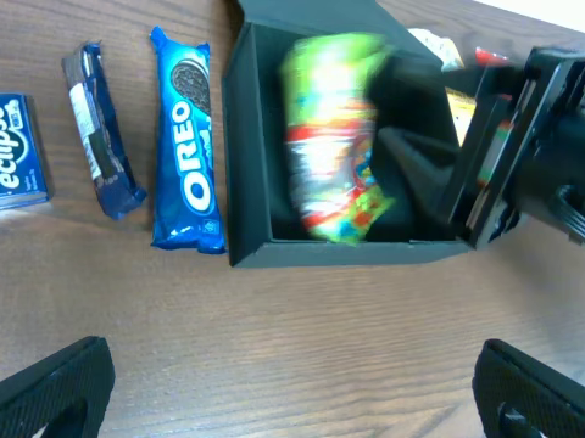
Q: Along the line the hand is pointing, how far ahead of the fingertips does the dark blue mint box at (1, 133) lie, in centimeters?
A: 19.1 cm
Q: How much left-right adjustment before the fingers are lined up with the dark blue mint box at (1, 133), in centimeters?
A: 19.4 cm to the left
